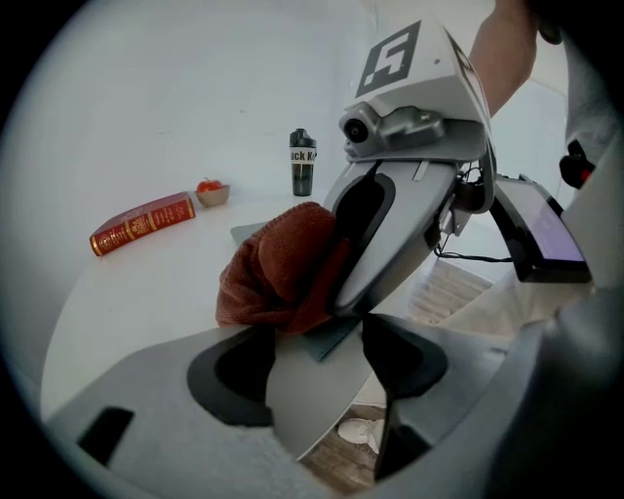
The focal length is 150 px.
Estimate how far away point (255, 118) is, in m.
0.434
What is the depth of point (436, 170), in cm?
6.7
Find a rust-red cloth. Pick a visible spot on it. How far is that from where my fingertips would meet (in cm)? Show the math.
Where the fingertips would meet: pixel (324, 316), depth ≈ 11.0 cm
Rust-red cloth: pixel (280, 276), depth ≈ 8.5 cm
Forward = object depth - fingertip depth = 8.5 - 11.0 = -2.5 cm
Right of the fingertips ≈ -2.8 cm
Down from the fingertips ≈ -3.7 cm
Straight-line distance = √(forward² + right² + down²) = √((-2.5)² + (-2.8)² + (-3.7)²) = 5.3 cm
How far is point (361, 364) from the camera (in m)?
0.087
